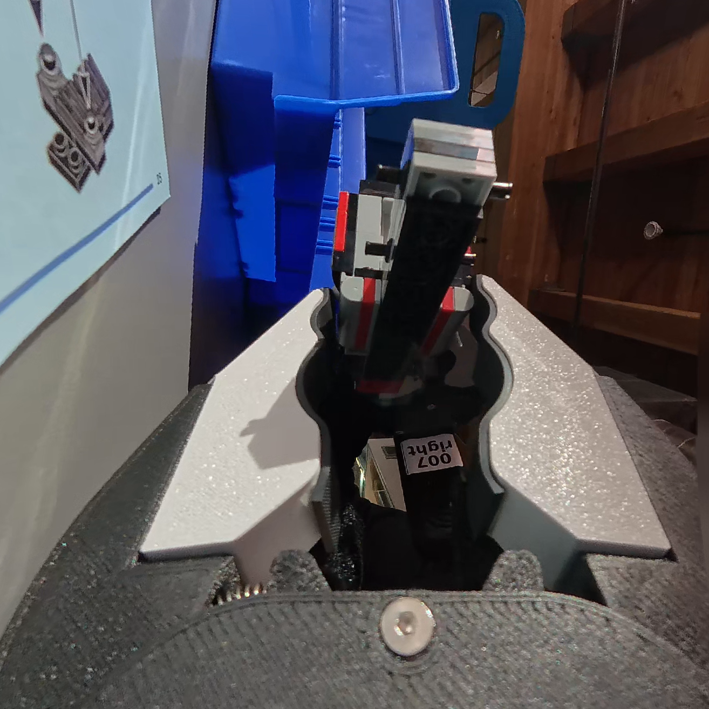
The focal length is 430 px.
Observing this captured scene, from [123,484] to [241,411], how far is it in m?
0.02

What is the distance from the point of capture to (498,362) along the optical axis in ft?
0.32

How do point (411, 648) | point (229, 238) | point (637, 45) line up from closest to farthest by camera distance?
1. point (411, 648)
2. point (229, 238)
3. point (637, 45)

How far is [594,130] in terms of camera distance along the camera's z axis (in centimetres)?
355.6

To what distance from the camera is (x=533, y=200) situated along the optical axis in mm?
3877

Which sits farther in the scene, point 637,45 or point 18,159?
point 637,45

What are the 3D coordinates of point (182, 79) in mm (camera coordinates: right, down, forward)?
(-52, -86, 138)

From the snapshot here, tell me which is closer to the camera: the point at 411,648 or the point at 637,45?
the point at 411,648

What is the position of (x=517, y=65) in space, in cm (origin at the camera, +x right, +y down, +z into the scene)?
(21.6, -38.3, 53.3)

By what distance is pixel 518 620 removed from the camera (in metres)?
0.05

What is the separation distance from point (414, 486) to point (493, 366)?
20.4cm

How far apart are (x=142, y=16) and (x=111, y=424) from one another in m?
0.09

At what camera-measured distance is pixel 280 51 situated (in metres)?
0.18

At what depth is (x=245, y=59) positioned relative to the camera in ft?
0.59

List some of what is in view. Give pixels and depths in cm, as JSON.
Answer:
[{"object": "blue bin", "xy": [313, 39], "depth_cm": 18.5}, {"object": "part-built lego model", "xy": [414, 263], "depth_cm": 10.2}]

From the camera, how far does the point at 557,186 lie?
386.9 centimetres

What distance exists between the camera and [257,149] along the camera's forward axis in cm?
21.7

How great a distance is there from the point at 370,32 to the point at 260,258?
16.7cm
